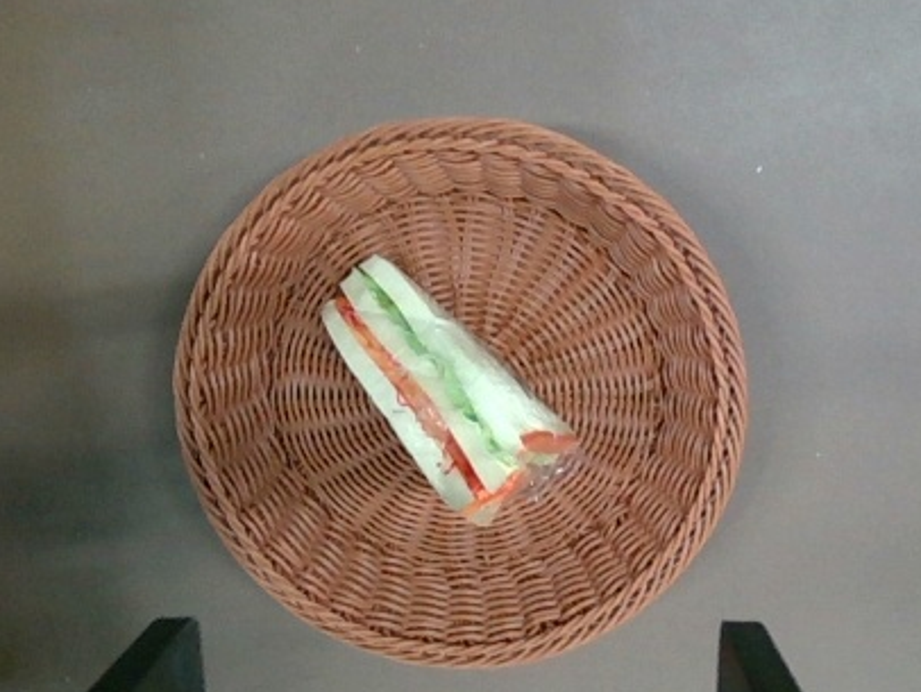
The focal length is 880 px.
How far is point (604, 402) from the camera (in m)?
0.494
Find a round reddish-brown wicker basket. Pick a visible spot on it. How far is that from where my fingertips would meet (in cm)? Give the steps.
Where the fingertips would meet: at (467, 634), depth ≈ 16.3 cm
Round reddish-brown wicker basket: at (255, 475), depth ≈ 47.9 cm
Forward = object depth - fingertip depth = 47.9 - 16.3 = 31.6 cm
Right of the fingertips ≈ -13.9 cm
Down from the fingertips ≈ 1.5 cm
Total distance = √(forward² + right² + down²) = √(31.6² + (-13.9)² + 1.5²) = 34.6 cm
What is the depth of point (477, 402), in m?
0.389
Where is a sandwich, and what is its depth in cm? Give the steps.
Position in the image: (448, 393)
Edges: (394, 428), (477, 344)
Span in pixels = √((477 - 394)² + (428 - 344)²) = 118 px
Real span ≈ 5.4 cm
Depth = focal length · real span / span in pixels = 880 · 5.4 / 118 = 40.3 cm
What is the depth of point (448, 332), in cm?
40.6
